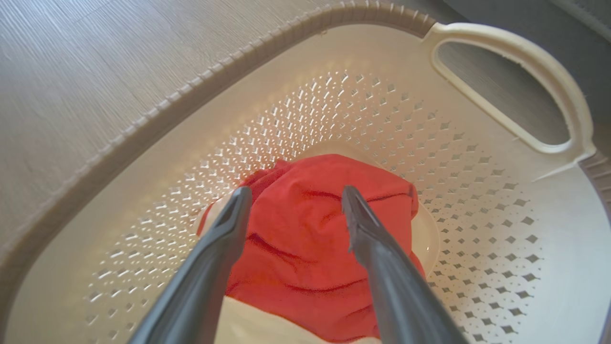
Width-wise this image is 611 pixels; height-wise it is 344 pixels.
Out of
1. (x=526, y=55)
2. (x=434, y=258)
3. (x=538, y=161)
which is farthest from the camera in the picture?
(x=434, y=258)

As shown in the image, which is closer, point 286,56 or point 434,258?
point 286,56

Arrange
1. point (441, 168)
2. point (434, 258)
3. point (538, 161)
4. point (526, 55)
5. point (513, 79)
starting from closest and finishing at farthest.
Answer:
point (526, 55) → point (538, 161) → point (441, 168) → point (434, 258) → point (513, 79)

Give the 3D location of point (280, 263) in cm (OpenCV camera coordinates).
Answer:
(-1.7, 7.2, 17.0)

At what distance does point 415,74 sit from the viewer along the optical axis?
0.147 meters

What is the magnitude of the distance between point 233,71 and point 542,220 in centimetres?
20.1

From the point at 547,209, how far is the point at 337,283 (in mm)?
140

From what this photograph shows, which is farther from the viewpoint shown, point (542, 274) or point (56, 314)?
point (542, 274)

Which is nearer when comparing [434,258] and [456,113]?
[456,113]

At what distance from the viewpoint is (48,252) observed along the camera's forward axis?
0.102m

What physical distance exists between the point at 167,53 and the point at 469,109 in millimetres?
342

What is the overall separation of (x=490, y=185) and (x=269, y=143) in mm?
162

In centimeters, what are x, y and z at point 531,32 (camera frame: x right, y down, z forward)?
(25.2, -14.7, 24.2)

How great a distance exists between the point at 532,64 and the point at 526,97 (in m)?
0.311

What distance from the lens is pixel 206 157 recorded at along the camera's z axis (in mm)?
152

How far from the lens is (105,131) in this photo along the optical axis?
265mm

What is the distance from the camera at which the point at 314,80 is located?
162 mm

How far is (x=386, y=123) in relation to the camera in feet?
0.621

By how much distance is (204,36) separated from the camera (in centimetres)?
31.4

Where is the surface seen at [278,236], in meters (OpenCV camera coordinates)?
(-0.019, 0.051, 0.169)

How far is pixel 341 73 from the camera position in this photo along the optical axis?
16.1cm

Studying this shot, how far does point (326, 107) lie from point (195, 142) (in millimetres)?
101

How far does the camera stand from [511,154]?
0.447 feet
